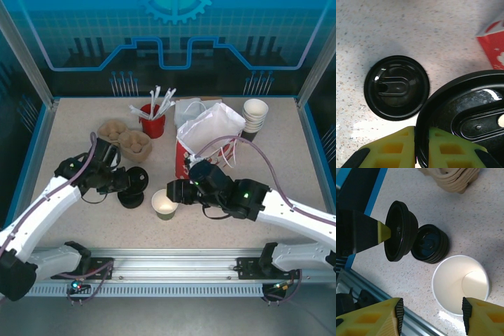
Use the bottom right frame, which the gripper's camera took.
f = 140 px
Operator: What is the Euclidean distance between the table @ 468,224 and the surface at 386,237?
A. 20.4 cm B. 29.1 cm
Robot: A.
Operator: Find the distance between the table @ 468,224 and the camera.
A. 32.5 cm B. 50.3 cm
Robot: A.
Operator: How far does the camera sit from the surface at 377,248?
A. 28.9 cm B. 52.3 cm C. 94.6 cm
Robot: B.
